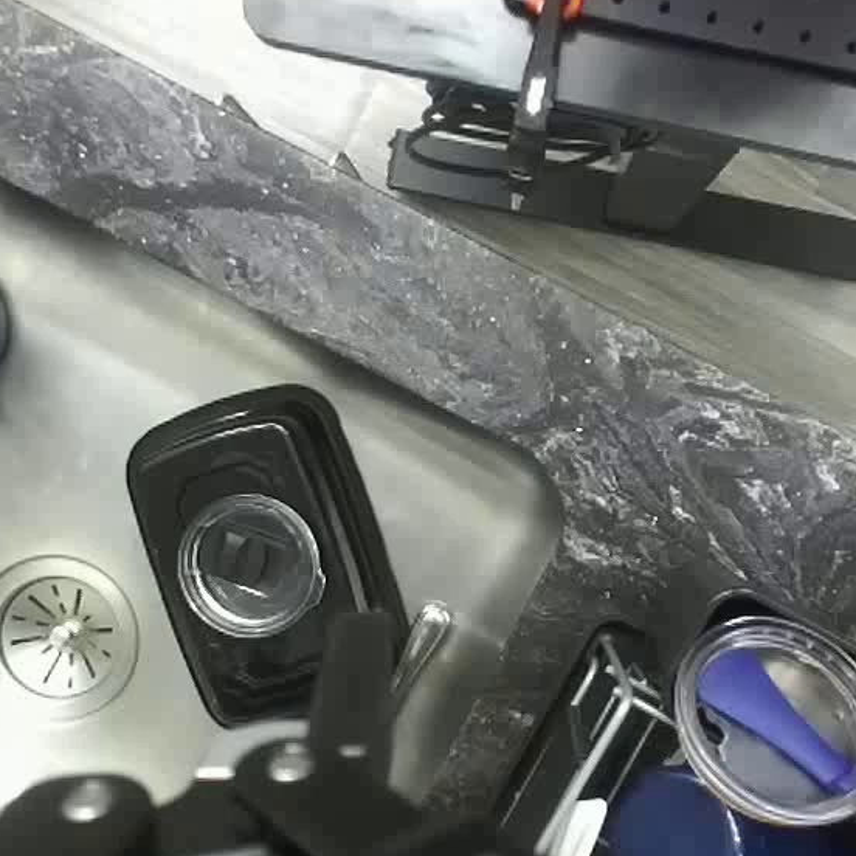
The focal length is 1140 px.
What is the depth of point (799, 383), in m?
1.494
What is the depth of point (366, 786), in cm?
11.2
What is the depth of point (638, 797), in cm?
47.3
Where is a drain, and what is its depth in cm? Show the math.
Pixel: (51, 619)
Edge pixels: (22, 697), (93, 567)
Apparent size = √((93 − 22)² + (697 − 567)²) = 148 px
Real size ≈ 10.4 cm
Depth = focal length × real size ÷ apparent size = 1140 × 10.4 ÷ 148 = 80.1 cm
